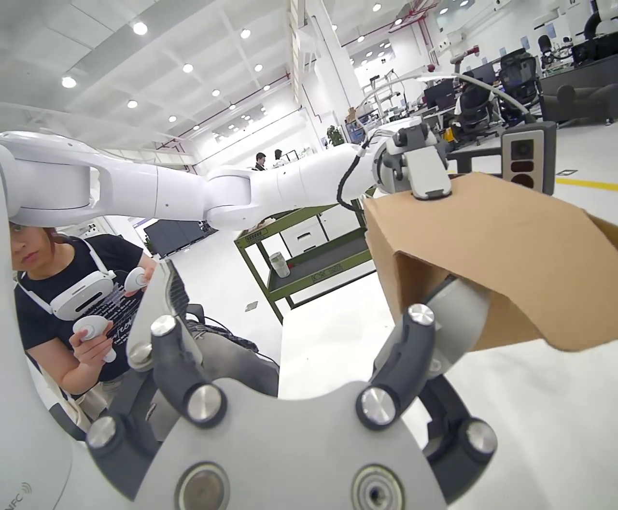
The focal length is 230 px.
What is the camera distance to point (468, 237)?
0.10 metres

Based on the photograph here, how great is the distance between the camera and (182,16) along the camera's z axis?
11.375 ft

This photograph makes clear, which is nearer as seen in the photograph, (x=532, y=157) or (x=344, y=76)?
(x=532, y=157)

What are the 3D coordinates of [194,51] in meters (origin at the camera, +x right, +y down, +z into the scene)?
(-1.925, -3.773, 4.299)

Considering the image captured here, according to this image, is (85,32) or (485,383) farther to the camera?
(85,32)

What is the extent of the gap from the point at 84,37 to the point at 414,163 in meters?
4.97

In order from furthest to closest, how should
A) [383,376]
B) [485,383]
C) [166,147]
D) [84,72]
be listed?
[166,147] → [84,72] → [485,383] → [383,376]

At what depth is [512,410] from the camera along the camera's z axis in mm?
245

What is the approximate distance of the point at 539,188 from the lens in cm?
17.5

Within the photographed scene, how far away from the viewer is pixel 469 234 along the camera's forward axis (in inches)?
3.89

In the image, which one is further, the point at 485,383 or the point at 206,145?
the point at 206,145

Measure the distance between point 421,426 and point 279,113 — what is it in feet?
23.15

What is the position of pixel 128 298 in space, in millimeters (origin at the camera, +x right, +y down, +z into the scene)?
(-524, 163, 725)

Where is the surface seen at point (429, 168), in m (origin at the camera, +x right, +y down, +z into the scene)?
(0.089, -0.053, 0.150)

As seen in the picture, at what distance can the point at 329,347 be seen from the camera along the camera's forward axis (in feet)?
1.61

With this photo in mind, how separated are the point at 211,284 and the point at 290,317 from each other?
9.866 feet

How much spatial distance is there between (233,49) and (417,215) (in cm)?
649.0

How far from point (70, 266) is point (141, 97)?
18.225 feet

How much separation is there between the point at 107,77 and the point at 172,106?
165.3 cm

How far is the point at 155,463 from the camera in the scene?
49 millimetres

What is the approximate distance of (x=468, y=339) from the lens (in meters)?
0.07

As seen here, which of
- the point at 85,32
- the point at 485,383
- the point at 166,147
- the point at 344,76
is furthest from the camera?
the point at 166,147

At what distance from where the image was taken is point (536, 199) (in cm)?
10.5
